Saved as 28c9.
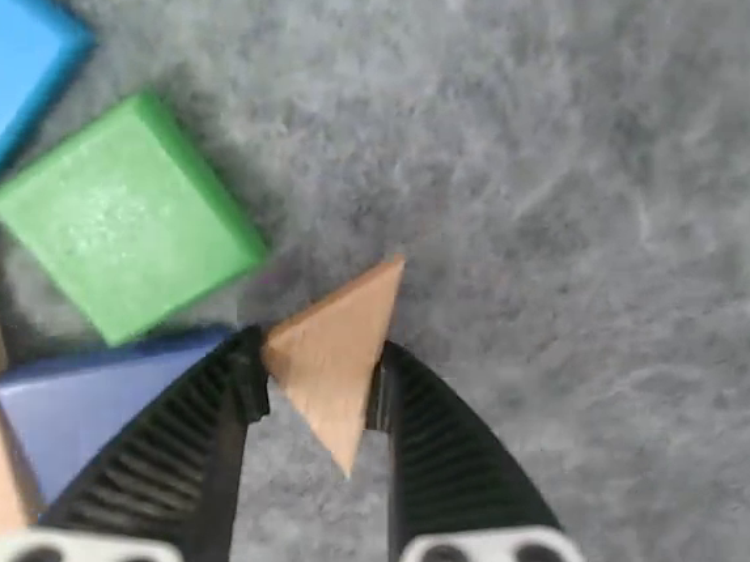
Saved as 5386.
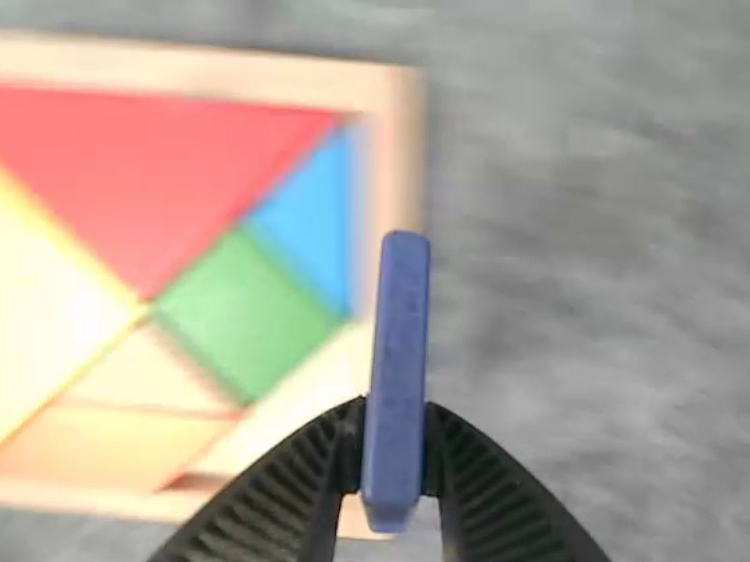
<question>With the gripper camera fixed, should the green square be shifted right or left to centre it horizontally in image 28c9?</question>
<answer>right</answer>
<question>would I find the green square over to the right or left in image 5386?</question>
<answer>left</answer>
